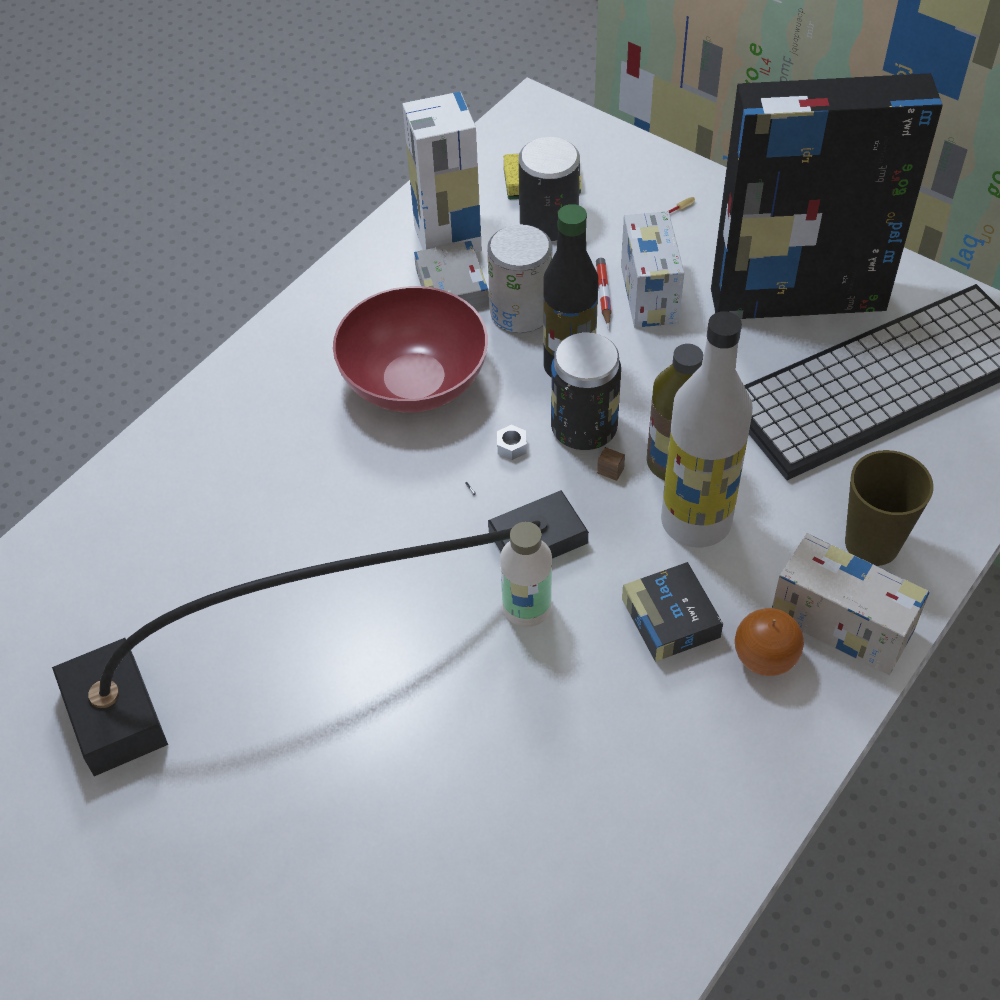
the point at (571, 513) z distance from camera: 152cm
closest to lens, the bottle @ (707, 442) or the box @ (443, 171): the bottle
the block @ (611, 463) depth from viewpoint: 155cm
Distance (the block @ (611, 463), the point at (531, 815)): 40cm
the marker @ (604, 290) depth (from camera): 173cm
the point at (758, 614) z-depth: 140cm
